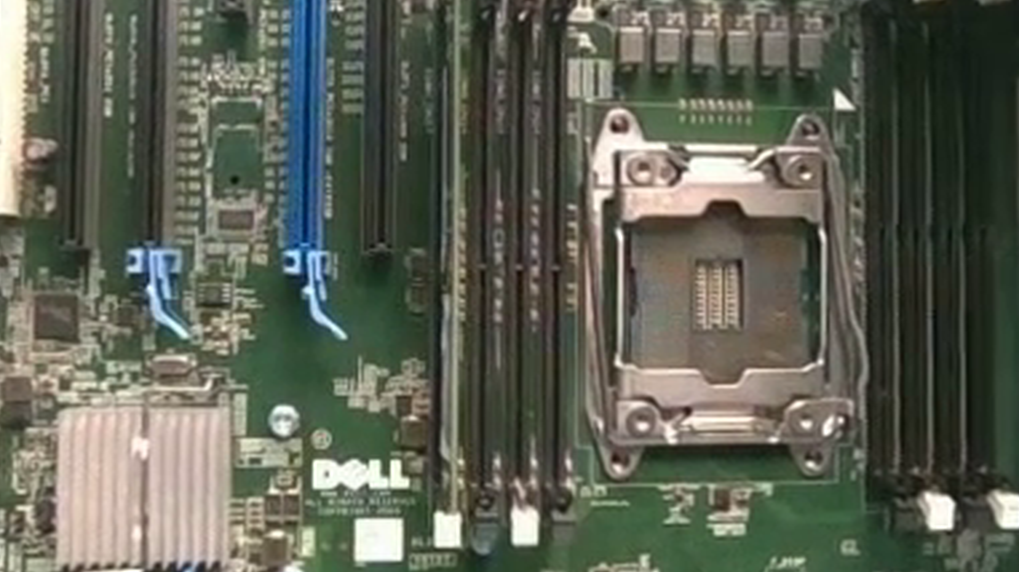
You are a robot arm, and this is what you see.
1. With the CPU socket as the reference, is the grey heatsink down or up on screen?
Down.
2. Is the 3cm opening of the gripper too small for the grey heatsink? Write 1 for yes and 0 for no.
1
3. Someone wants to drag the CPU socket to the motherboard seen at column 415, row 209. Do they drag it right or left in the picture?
Left.
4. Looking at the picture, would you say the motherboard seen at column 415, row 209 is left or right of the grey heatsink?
Right.
